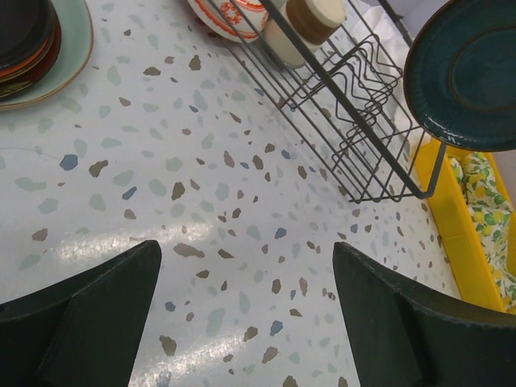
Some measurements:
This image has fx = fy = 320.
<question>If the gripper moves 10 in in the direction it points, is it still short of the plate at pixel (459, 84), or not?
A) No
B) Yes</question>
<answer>A</answer>
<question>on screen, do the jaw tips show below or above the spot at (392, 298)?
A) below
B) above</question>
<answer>B</answer>
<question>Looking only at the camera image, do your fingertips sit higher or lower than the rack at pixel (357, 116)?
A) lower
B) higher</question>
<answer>A</answer>
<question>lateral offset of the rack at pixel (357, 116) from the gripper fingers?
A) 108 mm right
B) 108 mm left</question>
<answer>A</answer>
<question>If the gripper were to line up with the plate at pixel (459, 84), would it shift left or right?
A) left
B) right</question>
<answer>B</answer>
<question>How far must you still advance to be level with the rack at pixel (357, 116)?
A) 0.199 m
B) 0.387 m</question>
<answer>A</answer>
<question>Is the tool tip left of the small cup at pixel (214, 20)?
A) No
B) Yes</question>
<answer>A</answer>
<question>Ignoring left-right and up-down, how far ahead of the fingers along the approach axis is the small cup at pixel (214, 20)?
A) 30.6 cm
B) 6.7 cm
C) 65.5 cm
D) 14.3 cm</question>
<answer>A</answer>
